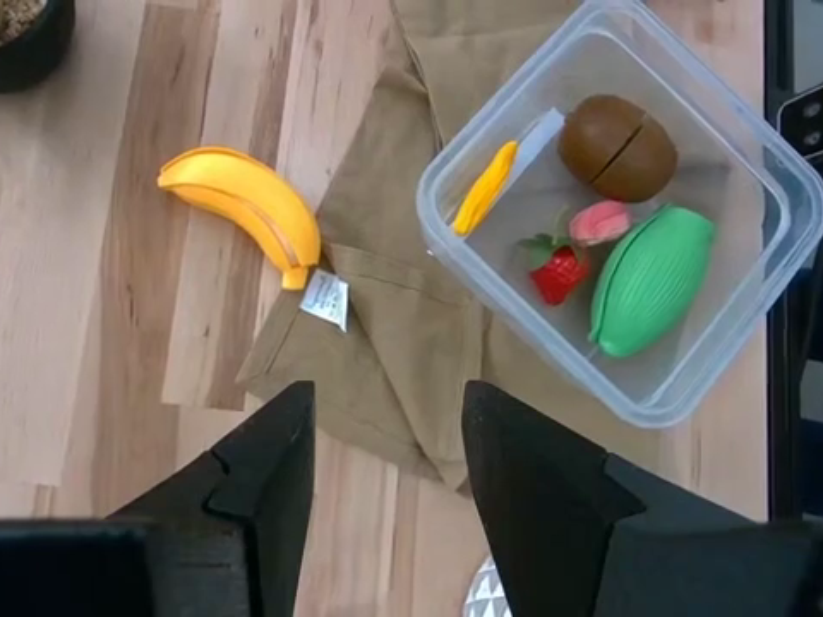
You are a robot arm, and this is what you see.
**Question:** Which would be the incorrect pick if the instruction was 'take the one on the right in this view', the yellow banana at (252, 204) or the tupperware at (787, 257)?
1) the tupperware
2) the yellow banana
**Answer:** 2

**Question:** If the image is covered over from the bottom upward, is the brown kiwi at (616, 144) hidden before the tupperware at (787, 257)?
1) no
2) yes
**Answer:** 1

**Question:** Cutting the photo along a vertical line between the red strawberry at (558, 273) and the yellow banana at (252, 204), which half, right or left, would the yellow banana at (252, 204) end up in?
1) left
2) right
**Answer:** 1

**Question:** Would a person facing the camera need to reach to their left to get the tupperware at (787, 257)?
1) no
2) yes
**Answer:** 2

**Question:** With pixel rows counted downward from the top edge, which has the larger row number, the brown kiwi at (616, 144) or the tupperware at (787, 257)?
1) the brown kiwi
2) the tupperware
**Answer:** 2

